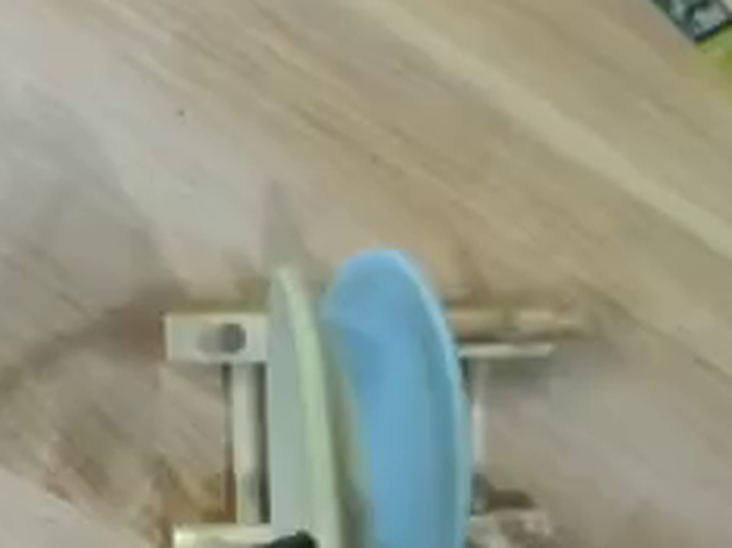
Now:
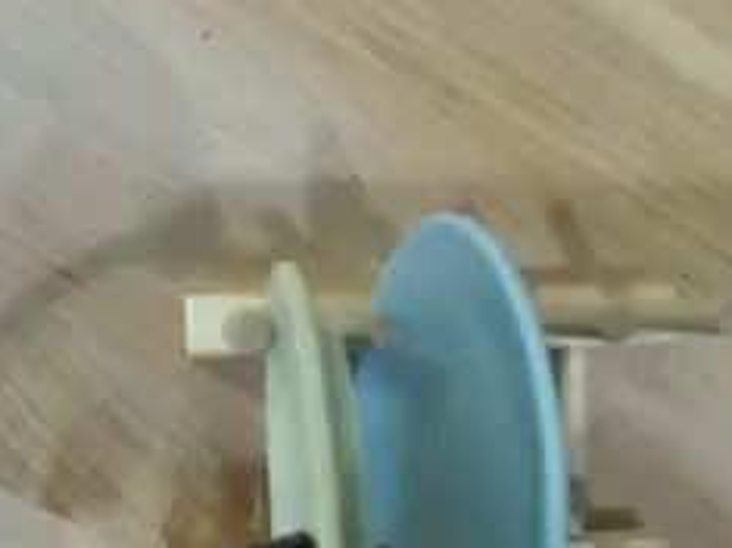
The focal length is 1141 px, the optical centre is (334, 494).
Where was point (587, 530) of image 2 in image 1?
[488, 507]
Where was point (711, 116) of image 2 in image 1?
[576, 180]
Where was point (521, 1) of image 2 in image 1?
[427, 90]
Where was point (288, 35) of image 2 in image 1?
[245, 113]
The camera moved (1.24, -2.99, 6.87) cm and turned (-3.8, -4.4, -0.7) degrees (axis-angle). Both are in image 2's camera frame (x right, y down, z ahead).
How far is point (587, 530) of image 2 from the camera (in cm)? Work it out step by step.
Same point in image 1: (488, 507)
Lens distortion: small
Corrected for the turn = (488, 507) rotated by (3.8, 4.4, 0.7) degrees = (579, 433)
Disparity in y = 433 - 530 = -97 px
Pixels from centre = 433 - 494 = -61 px
Depth = (focal length * move down - pixels from centre * move ahead) / disparity = (1141 * (-2.99) - (-61) * 6.87) / (-97) = (-3411.59 - (-419.07)) / (-97) = -2992.52 / (-97) = 30.9 cm
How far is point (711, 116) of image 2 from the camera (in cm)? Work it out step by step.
Same point in image 1: (576, 180)
Lens distortion: small
Corrected for the turn = (576, 180) rotated by (3.8, 4.4, 0.7) degrees = (680, 93)
Disparity in x = 680 - 711 = -31 px
Pixels from centre = 680 - 334 = 346 px
Depth = (focal length * move right - pixels from centre * move ahead) / disparity = (1141 * 1.24 - 346 * 6.87) / (-31) = (1414.84 - 2377.02) / (-31) = -962.18 / (-31) = 31.0 cm
